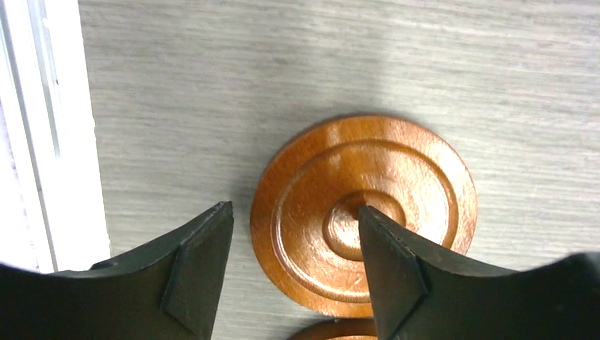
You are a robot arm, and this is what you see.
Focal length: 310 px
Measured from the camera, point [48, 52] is 128 mm away.
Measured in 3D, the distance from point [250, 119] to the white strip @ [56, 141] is 93 mm.
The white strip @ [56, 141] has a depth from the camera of 142 mm.
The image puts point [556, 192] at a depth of 153 mm.
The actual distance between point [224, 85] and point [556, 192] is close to 171 mm.
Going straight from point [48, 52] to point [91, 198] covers 68 mm.
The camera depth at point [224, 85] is 134 mm.
